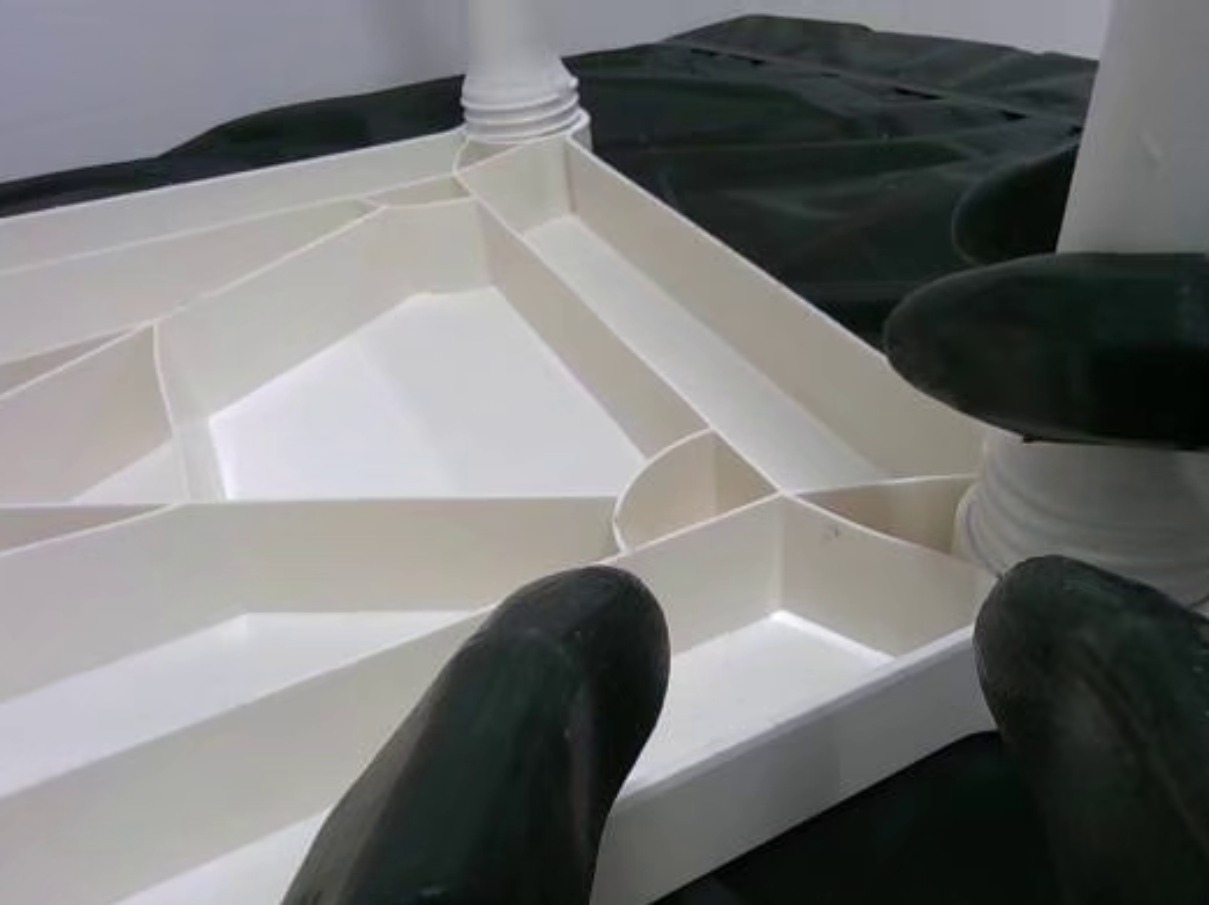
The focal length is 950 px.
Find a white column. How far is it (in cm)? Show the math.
Pixel: (520, 93)
Edges: (469, 71), (567, 71)
Apparent span = 567 − 469 = 98 px
Physical span ≈ 3.6 cm
Depth = focal length × physical span / apparent span = 950 × 3.6 / 98 = 34.9 cm
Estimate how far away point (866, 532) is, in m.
0.18
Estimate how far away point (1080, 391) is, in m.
0.12
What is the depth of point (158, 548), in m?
0.20
